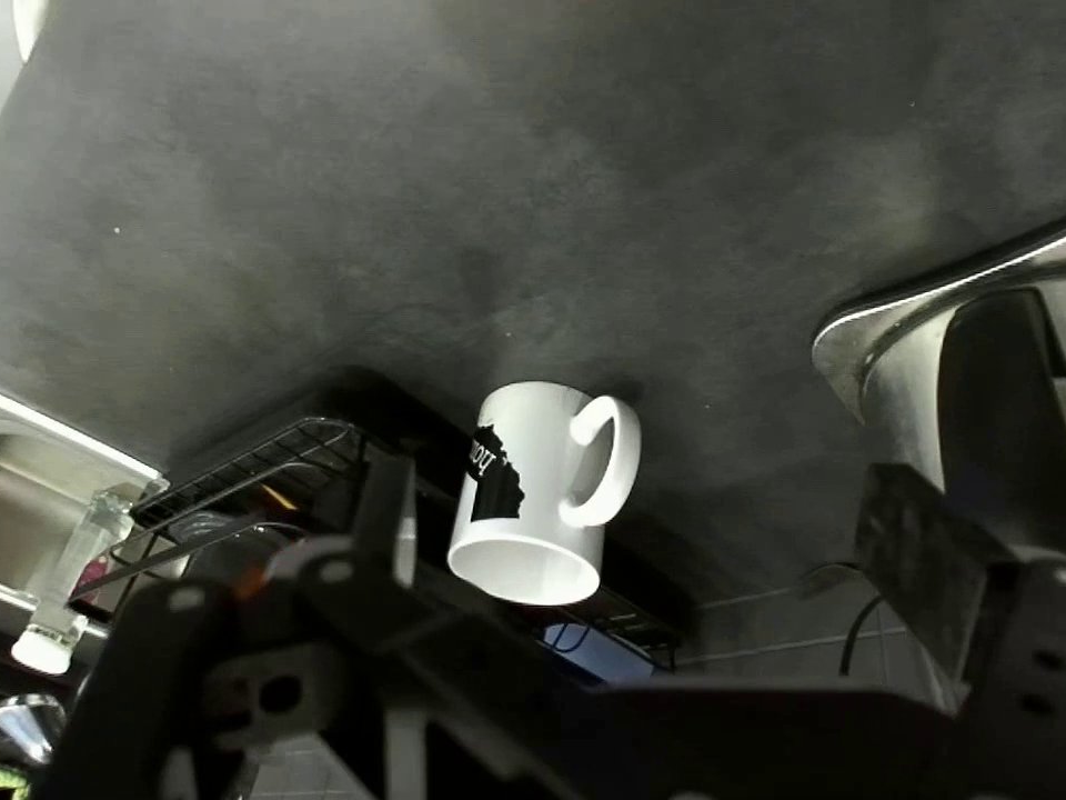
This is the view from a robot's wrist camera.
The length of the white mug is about 13.3 cm.
